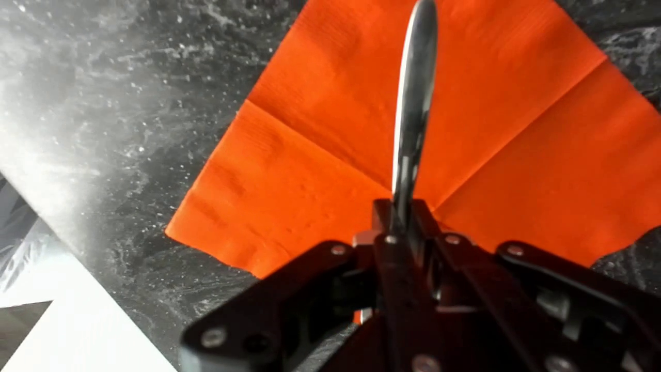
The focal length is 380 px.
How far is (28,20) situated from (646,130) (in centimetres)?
31.6

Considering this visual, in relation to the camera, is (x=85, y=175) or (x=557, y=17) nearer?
(x=557, y=17)

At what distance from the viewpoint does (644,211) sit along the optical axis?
23.6 cm

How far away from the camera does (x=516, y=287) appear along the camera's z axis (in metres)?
0.10

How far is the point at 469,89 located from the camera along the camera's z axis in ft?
0.63

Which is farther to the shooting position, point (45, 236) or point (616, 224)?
point (45, 236)

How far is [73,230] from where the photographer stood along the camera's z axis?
262mm

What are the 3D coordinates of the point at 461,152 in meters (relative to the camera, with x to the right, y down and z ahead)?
(0.073, -0.020, 0.213)

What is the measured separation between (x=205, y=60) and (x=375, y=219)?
11.5cm

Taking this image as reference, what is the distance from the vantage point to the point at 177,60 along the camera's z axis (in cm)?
18.8

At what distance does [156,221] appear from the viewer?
254mm

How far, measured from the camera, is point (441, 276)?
0.410 feet

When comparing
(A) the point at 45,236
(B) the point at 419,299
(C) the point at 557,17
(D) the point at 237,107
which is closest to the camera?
(B) the point at 419,299

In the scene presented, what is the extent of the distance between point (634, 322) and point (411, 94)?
93 mm

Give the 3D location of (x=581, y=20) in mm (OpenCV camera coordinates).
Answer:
(113, -76, 172)

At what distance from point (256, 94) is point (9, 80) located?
128 mm

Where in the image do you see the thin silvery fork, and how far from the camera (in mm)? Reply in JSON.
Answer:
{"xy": [416, 82], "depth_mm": 137}

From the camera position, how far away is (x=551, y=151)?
0.21m
